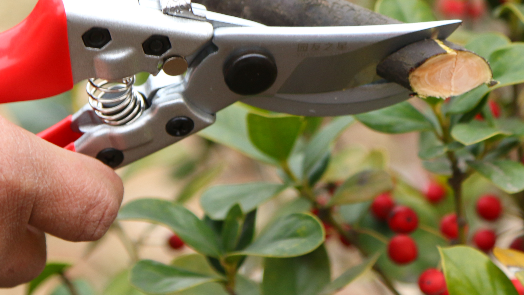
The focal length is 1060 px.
How far does the coil spring @ column 115, row 100 lie from the point of view of this shot?
Answer: 11.9 inches
I'd like the distance from the camera to the red handle grip @ column 11, row 56.
Answer: 11.4 inches
What distance is the pruning shears from the camera at?
Answer: 11.6 inches
Distance between the spot at column 72, row 219 and the coil spring @ column 115, row 100 please
Answer: 1.4 inches
